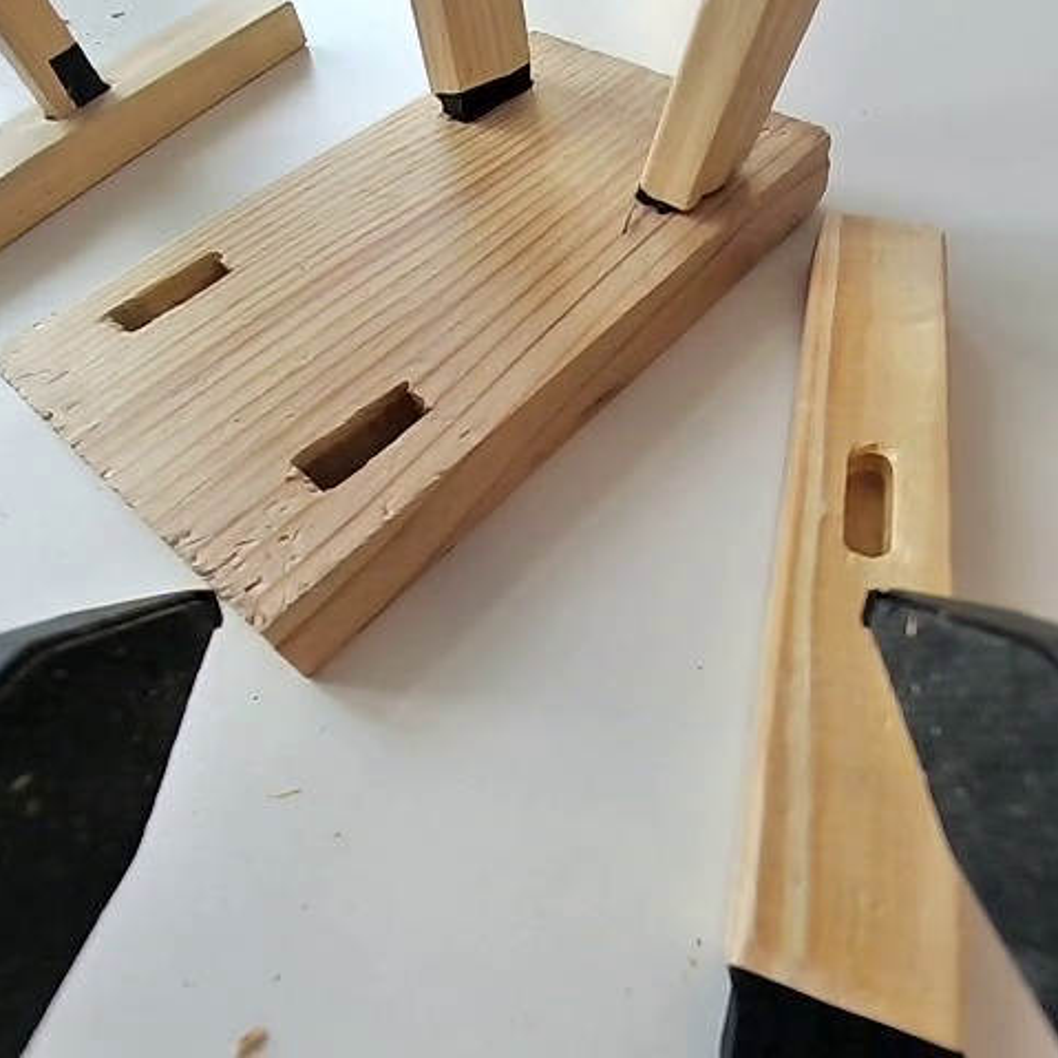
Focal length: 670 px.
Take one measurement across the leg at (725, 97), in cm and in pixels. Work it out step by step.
Physical size ≈ 2.6 cm
Endpoints: (676, 78), (766, 114)
Apparent size = √((766 − 676)² + (114 − 78)²) = 97 px
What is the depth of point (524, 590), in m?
0.164
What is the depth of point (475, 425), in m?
0.162
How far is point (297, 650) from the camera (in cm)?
14.7
